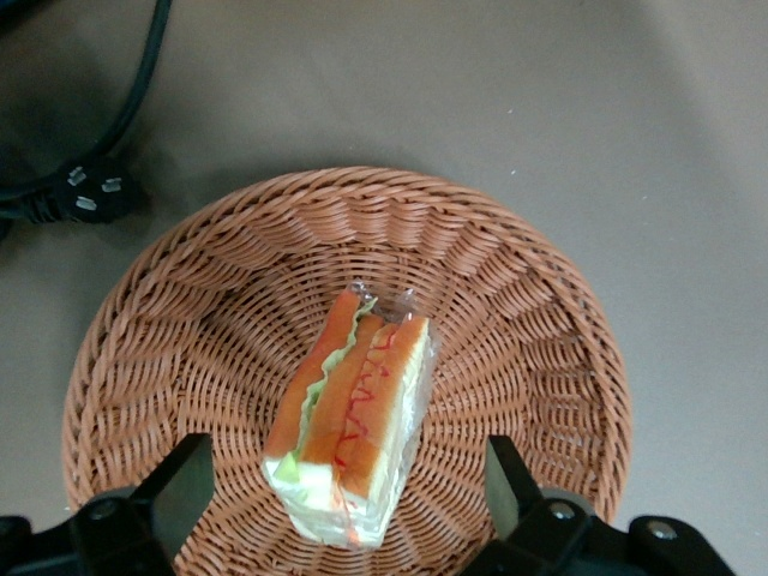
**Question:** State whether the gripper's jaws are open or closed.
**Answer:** Open

**Question:** How far are the gripper fingertips from the basket located at (216, 312)?
**Answer:** ~138 millimeters

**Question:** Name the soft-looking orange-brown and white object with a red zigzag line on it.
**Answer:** It is a hot dog in a bun, possibly a toy one.

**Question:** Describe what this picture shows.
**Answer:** A plastic-wrapped hot dog lies in a round woven basket on a grey surface, with two black gripper fingers at the bottom and a black cable at the upper left.

